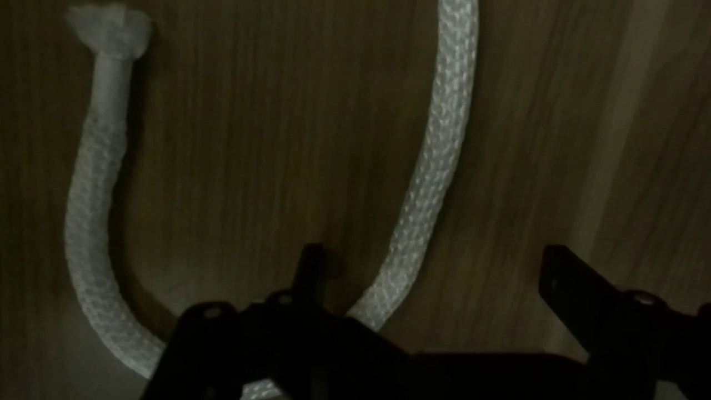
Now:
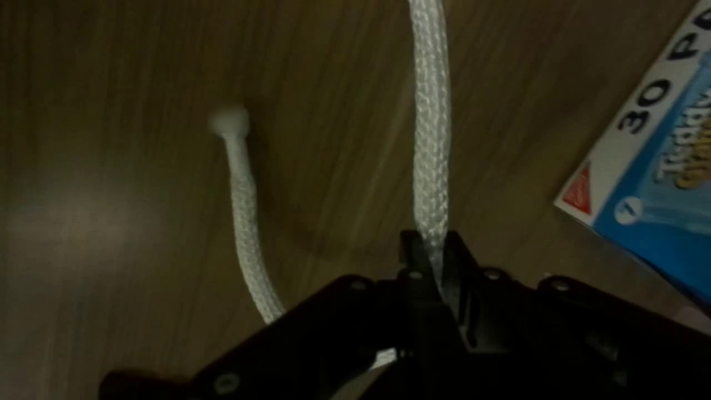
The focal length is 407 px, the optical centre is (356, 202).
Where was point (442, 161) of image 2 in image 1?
moved
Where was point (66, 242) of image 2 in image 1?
out of view
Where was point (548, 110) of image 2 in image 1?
out of view
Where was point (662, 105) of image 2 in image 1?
out of view
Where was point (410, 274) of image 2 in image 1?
on the gripper
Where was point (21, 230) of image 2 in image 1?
out of view
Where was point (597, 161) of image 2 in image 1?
out of view
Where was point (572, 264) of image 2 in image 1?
out of view
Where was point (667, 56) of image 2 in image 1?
out of view
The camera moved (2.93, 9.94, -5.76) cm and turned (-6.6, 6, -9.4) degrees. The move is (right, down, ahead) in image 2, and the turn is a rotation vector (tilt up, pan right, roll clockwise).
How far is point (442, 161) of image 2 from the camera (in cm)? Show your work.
Match in image 1: it moved, so can't triangulate
Depth by eye ≈ 15.4 cm
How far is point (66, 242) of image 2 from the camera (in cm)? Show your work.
Match in image 1: out of view, so can't triangulate
Depth by eye ≈ 26.3 cm
